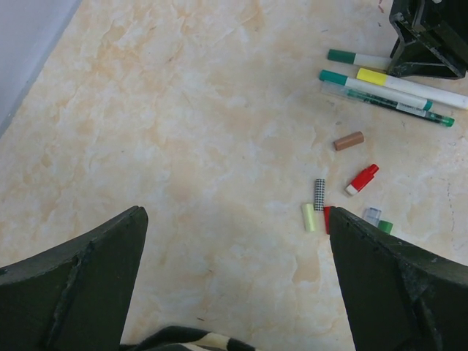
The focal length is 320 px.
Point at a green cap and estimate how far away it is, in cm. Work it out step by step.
Position in the image: (341, 56)
Opposite edges: (328, 54), (354, 58)
Apparent size = √((354 - 328)² + (58 - 54)²) = 26 px
True size ≈ 2.9 cm
Depth = focal length × true size / apparent size = 320 × 2.9 / 26 = 35.7 cm
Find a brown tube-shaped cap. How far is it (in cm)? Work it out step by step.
Position in the image: (355, 139)
Opposite edges: (334, 146), (363, 135)
Apparent size = √((363 - 334)² + (146 - 135)²) = 31 px
True size ≈ 3.2 cm
Depth = focal length × true size / apparent size = 320 × 3.2 / 31 = 33.0 cm
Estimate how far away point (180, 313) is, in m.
0.367
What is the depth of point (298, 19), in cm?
38.7
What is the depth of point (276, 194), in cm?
36.3
